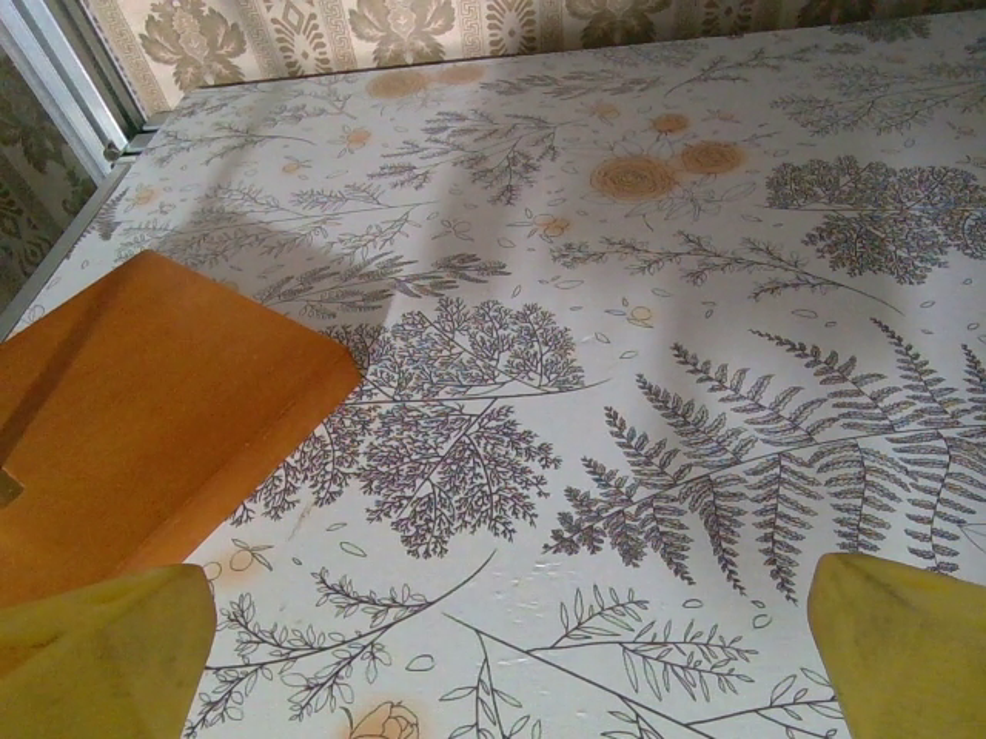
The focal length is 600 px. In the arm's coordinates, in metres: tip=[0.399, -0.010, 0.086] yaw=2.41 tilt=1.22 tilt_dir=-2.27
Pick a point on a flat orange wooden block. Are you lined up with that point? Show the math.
Flat orange wooden block: at (139, 416)
Where the gripper would land if lowered straight down: (534, 711)
Gap right in the image ≈ -0.124 m
Gap up in the image ≈ 0.083 m
Image right, in the arm's axes = (cos(yaw), sin(yaw)) = (cos(2.41), sin(2.41)) = (-0.744, 0.668)
Image up, in the arm's axes = (-sin(yaw), cos(yaw)) = (-0.668, -0.744)
Move = gap right × image right + gap up × image up = -0.124 × (-0.744, 0.668) + 0.083 × (-0.668, -0.744) = (0.037, -0.145) m
New position = tip + move = (0.399, -0.010) + (0.037, -0.145) = (0.436, -0.155) m
Length of the move = √(0.037² + (-0.145)²) = 0.150 m
Lined up (within 0.02 m)? 0.150 ≥ 0.02, so no
